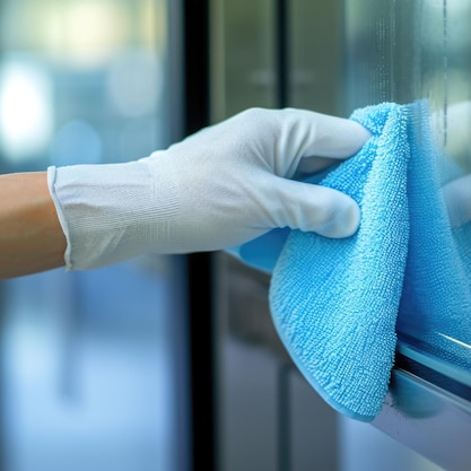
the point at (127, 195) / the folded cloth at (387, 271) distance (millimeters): 164
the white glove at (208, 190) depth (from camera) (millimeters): 679
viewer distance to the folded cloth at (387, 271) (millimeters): 638
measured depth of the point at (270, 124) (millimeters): 697
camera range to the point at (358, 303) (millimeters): 647
